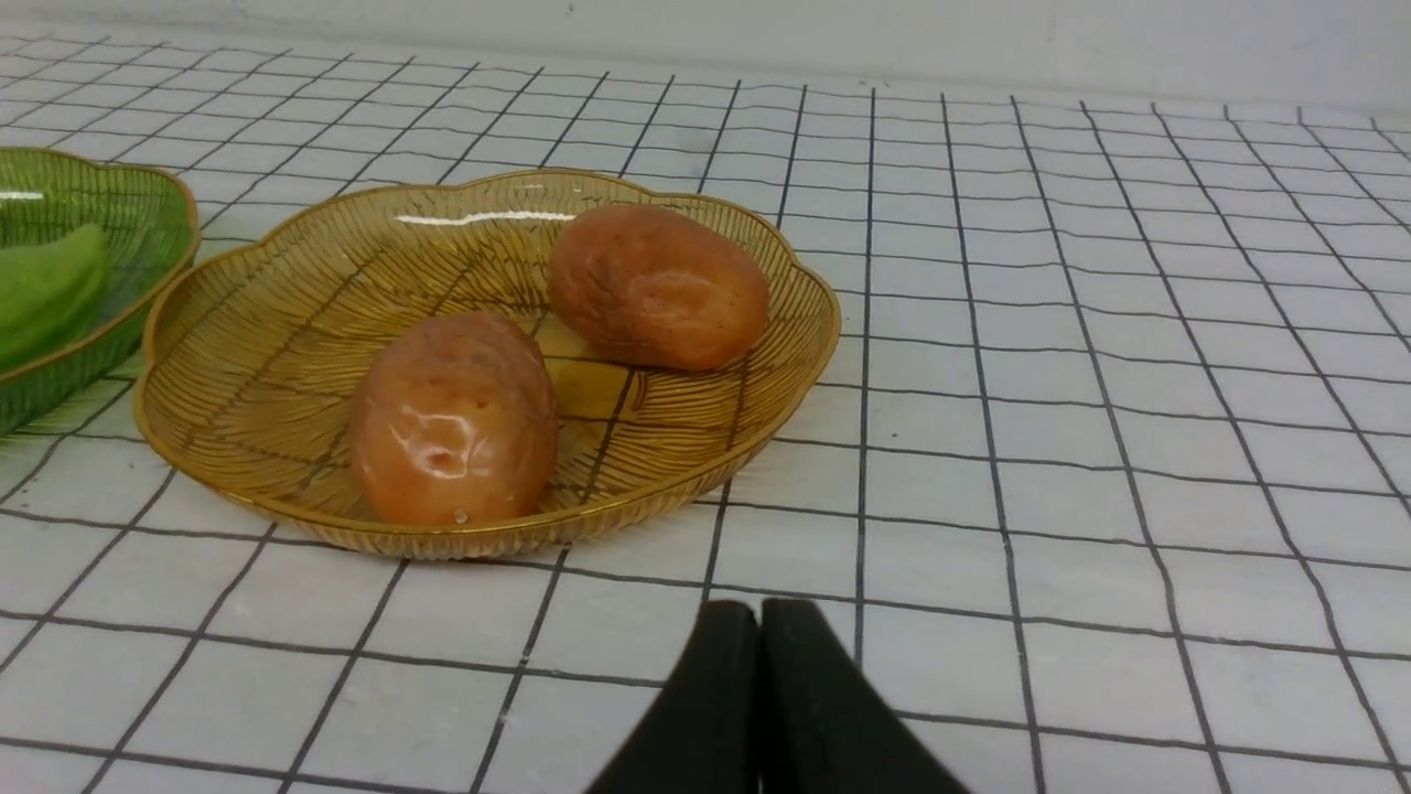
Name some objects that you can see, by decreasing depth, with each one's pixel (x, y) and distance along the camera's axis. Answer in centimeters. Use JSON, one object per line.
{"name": "green plastic basket", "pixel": [148, 215], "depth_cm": 47.2}
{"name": "green vegetable", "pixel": [52, 294], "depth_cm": 39.6}
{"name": "brown potato", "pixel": [654, 286], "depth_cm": 38.4}
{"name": "brown potato", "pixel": [455, 421], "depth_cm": 29.5}

